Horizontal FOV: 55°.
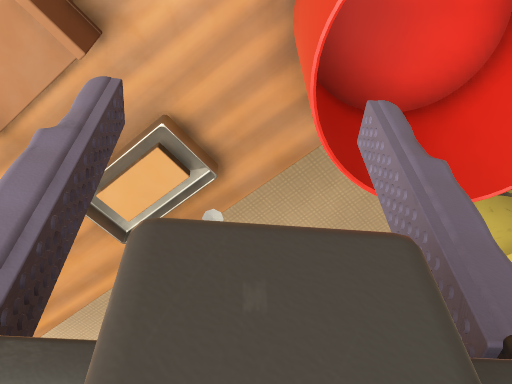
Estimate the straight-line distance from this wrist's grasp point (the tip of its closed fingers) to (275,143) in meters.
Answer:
0.394

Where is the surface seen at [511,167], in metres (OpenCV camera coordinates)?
(0.211, -0.020, 0.403)

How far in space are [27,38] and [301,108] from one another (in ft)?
0.936

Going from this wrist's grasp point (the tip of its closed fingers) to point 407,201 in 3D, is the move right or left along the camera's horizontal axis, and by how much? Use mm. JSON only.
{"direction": "right", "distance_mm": 42}

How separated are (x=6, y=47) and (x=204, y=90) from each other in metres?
0.198

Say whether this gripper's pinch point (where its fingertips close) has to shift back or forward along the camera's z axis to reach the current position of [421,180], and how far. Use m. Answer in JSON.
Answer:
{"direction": "back", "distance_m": 0.043}

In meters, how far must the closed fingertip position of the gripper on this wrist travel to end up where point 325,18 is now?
0.181

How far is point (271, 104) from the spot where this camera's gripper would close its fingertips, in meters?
0.371

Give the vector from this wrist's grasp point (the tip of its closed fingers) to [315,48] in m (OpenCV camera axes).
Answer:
(0.044, -0.069, 0.160)

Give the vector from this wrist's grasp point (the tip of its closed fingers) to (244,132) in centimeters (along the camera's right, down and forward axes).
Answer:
(-0.9, -4.0, 38.3)

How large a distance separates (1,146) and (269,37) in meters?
0.326

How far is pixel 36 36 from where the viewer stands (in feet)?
1.559

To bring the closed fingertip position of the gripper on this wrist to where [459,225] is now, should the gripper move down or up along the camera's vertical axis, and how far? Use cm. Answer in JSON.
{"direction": "down", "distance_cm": 3.5}

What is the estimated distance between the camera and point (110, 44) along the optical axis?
0.489 m

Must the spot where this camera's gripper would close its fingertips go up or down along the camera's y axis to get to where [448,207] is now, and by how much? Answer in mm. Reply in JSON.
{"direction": "down", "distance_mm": 31}

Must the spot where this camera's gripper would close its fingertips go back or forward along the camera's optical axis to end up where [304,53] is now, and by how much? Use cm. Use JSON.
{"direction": "forward", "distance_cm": 20.8}

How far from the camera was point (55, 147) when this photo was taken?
119mm

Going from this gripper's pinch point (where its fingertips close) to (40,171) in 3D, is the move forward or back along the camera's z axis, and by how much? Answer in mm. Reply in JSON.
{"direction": "back", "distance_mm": 57}

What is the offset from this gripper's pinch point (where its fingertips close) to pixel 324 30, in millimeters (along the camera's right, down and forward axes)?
(48, -77, 149)

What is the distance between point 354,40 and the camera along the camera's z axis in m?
0.486
